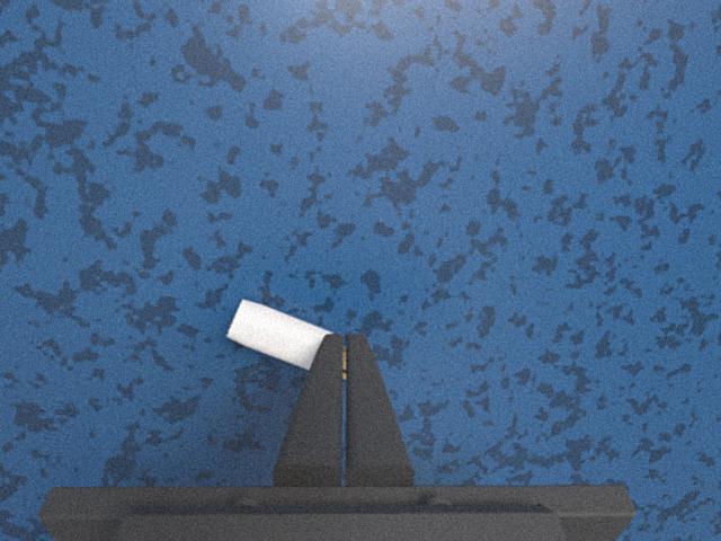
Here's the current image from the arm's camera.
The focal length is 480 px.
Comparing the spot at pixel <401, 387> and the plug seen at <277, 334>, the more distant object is the spot at pixel <401, 387>.
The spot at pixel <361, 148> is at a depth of 136 mm.
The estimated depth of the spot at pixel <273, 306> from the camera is 146 mm.
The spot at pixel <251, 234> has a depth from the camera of 139 mm.
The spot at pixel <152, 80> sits 124 mm from the camera.
